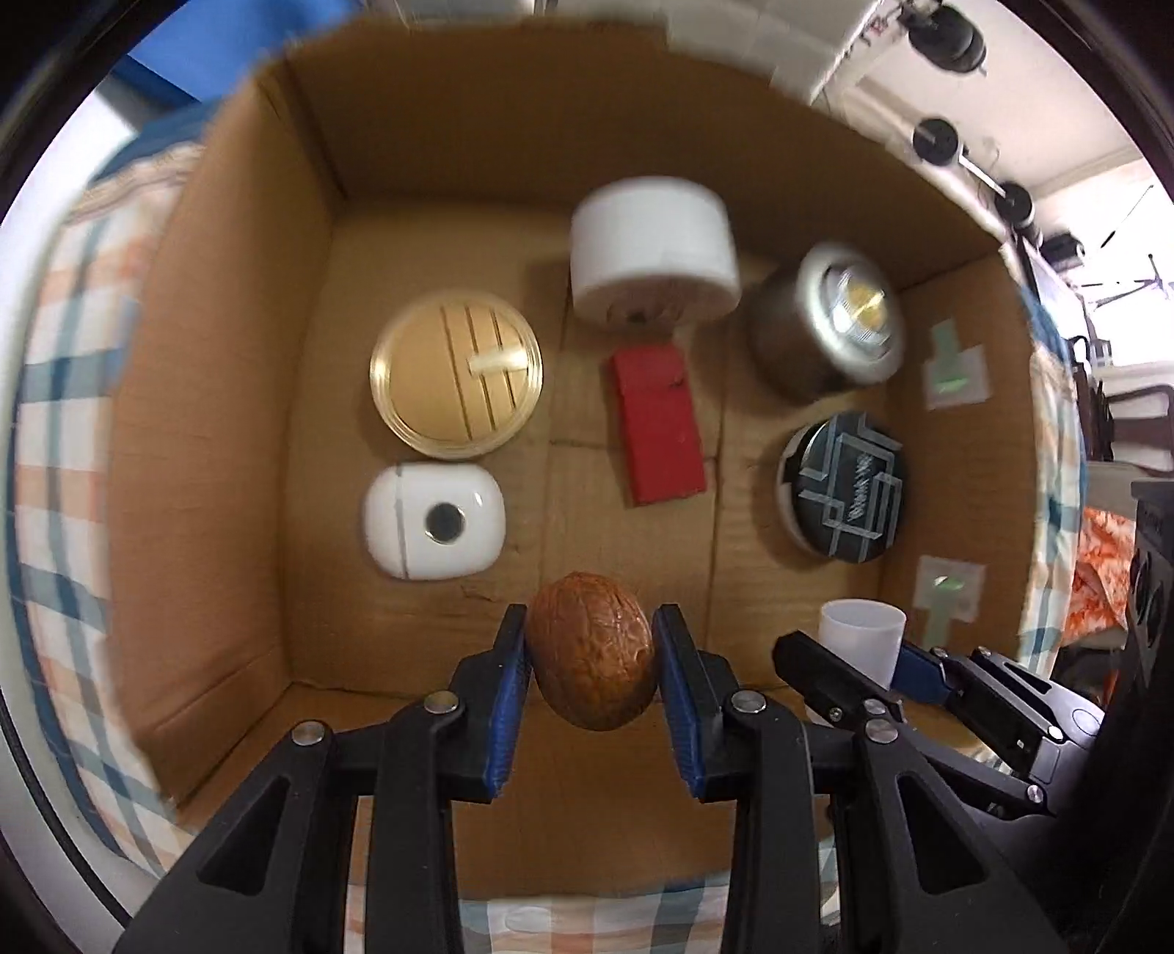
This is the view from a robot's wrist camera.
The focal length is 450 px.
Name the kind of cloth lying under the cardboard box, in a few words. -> A checked cloth
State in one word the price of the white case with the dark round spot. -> Unknown
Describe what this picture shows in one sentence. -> A black gripper with blue pads holds a wrinkled brown walnut-like object over an open cardboard box containing a red block, a white rounded case and several round containers.
depth from camera for the black disc at [844, 485]
Give it in centimetres. Return JSON. -> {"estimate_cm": 19}
What's the biggest dimension of the red box at [661, 426]? Give it in centimetres. Return JSON. -> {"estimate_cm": 7}
